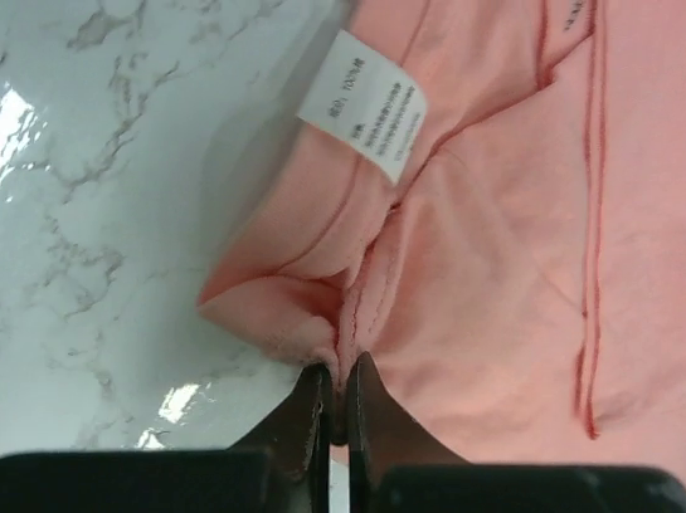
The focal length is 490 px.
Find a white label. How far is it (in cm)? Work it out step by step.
Position in the image: (363, 99)
Edges: (318, 73), (414, 136)
Size in the image = √((414 − 318)² + (136 − 73)²) = 115 px
Physical size ≈ 3.1 cm
Distance = focal length × physical size / size in the image = 490 × 3.1 / 115 = 13.2 cm
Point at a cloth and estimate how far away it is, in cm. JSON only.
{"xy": [539, 289], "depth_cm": 18.1}
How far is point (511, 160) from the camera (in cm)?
16.1
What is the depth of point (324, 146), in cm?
13.3
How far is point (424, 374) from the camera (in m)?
0.172
